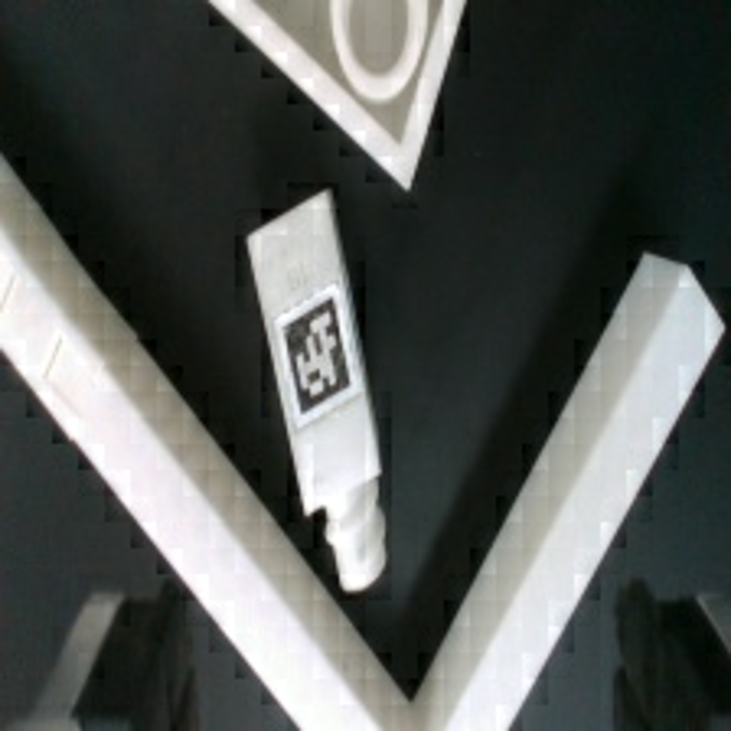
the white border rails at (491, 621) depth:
20.7 cm.
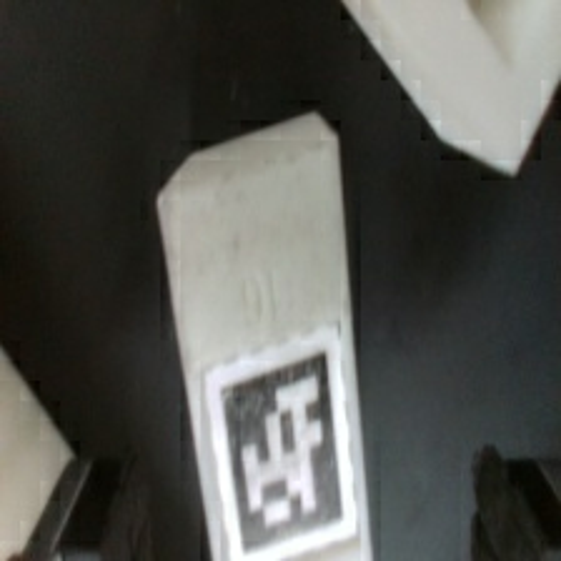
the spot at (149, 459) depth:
10.3 cm.
